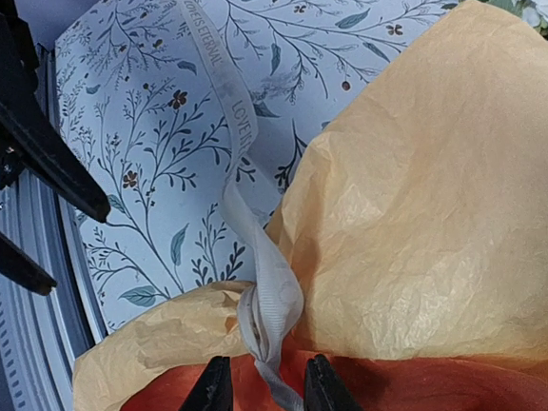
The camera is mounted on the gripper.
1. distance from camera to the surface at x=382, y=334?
8.9cm
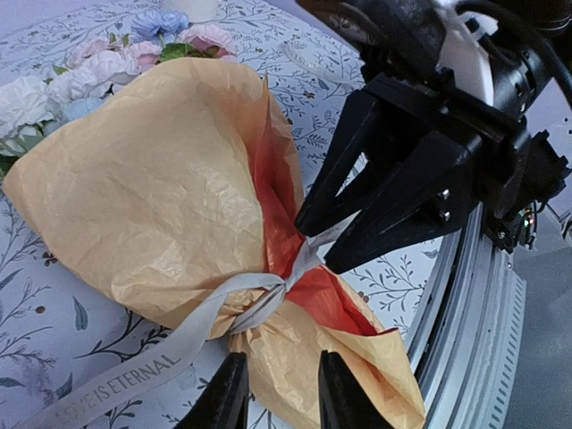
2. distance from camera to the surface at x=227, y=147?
18.3cm
